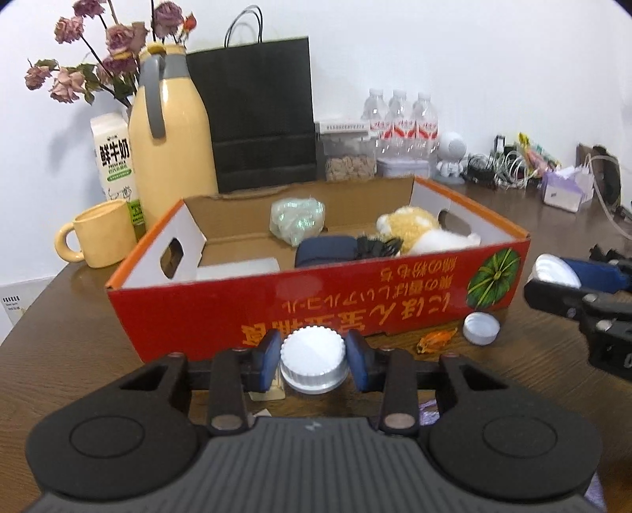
Tell me the distance between point (453, 220) and point (469, 399). [m] Just the number.
0.291

If I'm looking through this camera, how far away is point (512, 85) (m)? Just the number.
0.620

How far from the camera would you say point (453, 220) is (m)? Just the number.
0.314

How much distance separates the camera from point (179, 120) (m)? Just the number.
0.363

Quick check: how far is point (512, 85) from point (360, 404) (m)? Just the number.
0.966

So how far is point (310, 89) from point (448, 328) (m)? Just the number.
0.479

Which one is more distant from the lens: point (360, 404) or point (310, 89)?
point (310, 89)

How far from the camera would you say point (448, 328) is (m)? Just the number.
0.216

